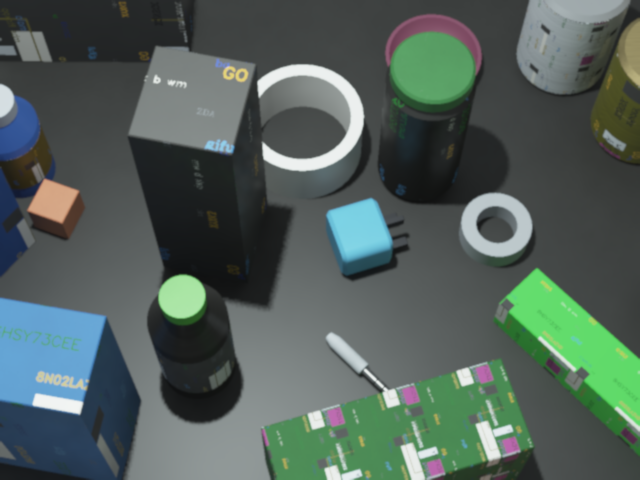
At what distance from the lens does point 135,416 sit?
902 mm

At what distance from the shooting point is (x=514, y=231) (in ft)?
3.181

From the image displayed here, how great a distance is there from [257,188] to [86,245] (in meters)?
0.155

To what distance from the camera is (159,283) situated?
95.5cm

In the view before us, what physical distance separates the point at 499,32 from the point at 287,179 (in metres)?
0.239

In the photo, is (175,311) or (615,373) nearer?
(175,311)

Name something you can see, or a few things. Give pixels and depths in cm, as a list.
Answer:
- jar [425, 115]: 86.4 cm

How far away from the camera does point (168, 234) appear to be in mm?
901

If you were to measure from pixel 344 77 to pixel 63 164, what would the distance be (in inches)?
9.50

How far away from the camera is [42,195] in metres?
0.953

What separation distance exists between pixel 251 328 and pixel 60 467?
17.4 centimetres

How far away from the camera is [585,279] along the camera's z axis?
95.7cm

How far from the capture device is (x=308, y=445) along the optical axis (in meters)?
0.810

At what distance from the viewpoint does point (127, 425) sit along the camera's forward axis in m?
0.879

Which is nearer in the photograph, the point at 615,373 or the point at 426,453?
the point at 426,453

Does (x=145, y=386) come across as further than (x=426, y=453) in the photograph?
Yes

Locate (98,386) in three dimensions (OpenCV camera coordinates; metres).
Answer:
(-0.138, 0.091, 0.771)

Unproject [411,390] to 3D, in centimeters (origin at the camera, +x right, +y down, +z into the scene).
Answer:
(6.1, 10.0, 82.7)
